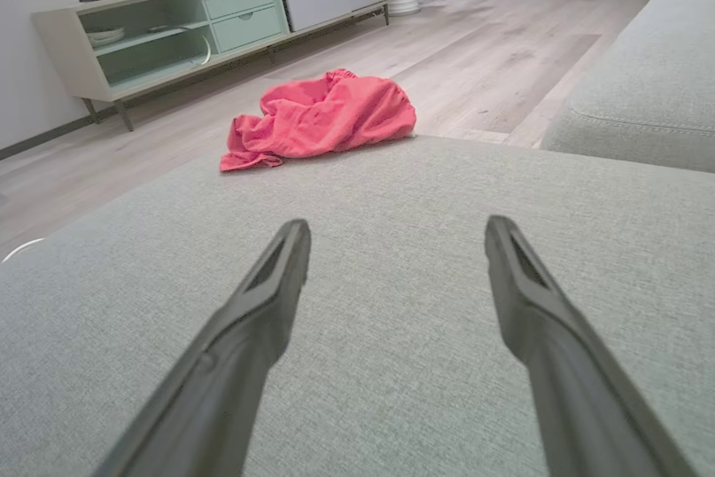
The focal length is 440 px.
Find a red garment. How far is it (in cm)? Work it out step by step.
Location: (341, 111)
Endpoints: (228, 135), (405, 95)
Apparent size = √((405 − 228)² + (135 − 95)²) = 181 px
Actual size ≈ 20.1 cm
Depth = focal length × actual size ÷ apparent size = 440 × 20.1 ÷ 181 = 48.9 cm
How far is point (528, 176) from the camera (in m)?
0.356
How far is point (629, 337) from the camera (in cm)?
20.3
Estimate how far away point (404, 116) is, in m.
0.499
